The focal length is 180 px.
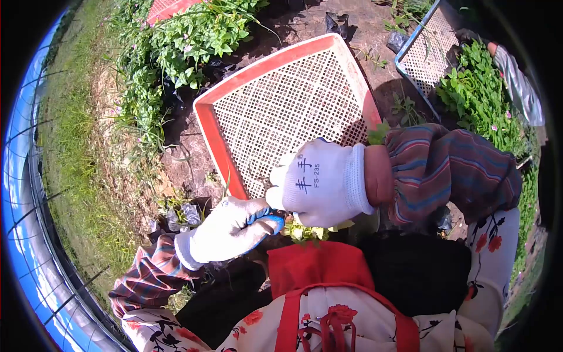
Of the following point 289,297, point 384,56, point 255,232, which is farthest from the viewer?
point 384,56

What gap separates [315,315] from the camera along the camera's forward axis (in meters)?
0.173

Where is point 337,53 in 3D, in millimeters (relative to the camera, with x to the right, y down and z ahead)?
(148, -329, 339)

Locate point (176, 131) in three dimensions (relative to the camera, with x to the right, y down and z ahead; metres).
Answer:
(-0.338, -0.181, 0.508)

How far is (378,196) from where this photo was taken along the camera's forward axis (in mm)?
151

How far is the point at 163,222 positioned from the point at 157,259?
0.540m

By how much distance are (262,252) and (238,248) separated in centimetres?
36.6

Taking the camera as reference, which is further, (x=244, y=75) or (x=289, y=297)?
(x=244, y=75)

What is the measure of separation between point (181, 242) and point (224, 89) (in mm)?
393

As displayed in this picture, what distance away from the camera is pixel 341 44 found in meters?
0.295

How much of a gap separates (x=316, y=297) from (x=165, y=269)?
20.2 cm

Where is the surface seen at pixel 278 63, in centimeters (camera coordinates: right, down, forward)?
(-0.1, -30.3, 36.8)

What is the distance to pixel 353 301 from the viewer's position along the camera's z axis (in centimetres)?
17.4

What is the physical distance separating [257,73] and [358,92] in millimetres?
260

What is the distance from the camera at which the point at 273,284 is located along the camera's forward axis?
1.179 ft

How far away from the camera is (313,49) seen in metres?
0.337

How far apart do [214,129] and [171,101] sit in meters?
0.187

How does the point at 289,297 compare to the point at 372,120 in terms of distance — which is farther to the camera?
the point at 372,120

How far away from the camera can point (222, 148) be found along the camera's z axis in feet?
1.572

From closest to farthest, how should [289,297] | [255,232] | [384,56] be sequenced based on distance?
[255,232], [289,297], [384,56]

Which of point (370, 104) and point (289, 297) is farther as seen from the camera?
point (370, 104)

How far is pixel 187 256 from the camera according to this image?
189mm

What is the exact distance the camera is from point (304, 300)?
209mm
